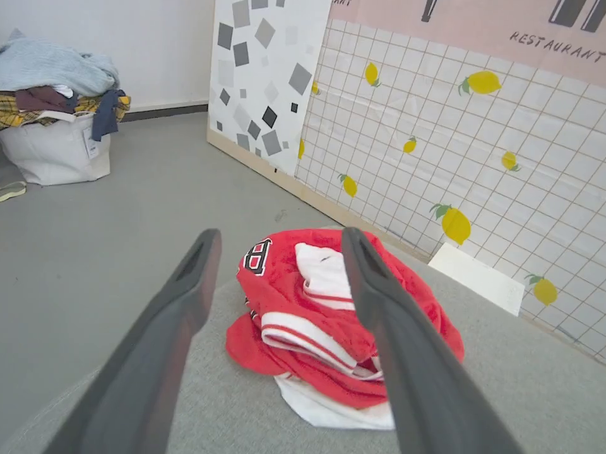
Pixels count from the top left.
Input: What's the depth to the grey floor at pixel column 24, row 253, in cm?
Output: approx. 76.0 centimetres
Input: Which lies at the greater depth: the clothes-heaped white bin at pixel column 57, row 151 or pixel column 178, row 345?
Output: the clothes-heaped white bin at pixel column 57, row 151
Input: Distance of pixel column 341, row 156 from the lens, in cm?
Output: approx. 105.0 centimetres
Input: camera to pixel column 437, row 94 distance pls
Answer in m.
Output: approx. 0.815 metres
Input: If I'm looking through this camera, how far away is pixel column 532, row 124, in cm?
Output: approx. 72.8 centimetres
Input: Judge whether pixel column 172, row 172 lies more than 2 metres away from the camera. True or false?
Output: false
